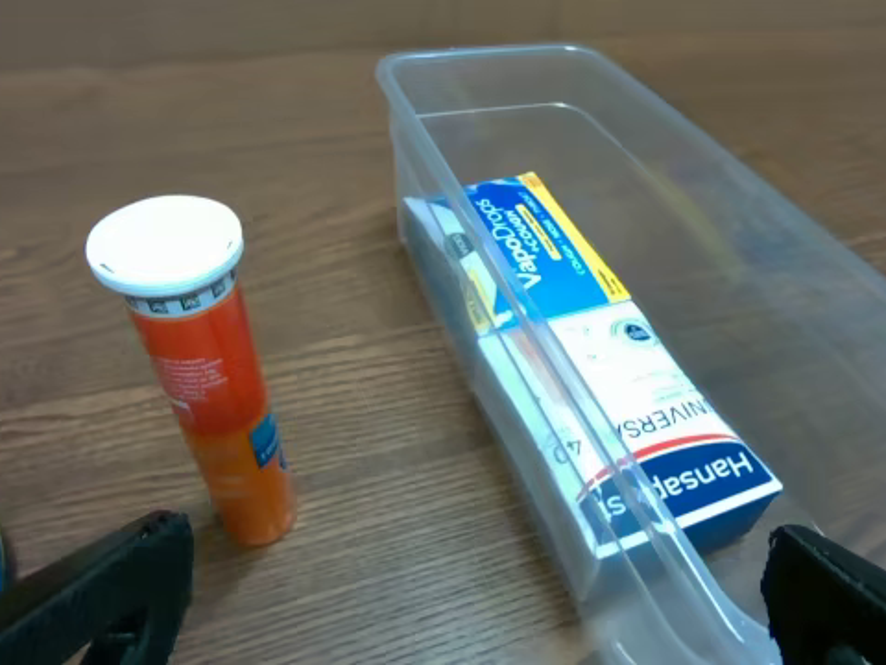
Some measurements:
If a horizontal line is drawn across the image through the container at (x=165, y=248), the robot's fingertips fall below it.
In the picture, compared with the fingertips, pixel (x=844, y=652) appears lower.
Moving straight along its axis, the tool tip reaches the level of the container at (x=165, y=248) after 6.0 centimeters.
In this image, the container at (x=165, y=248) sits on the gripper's left.
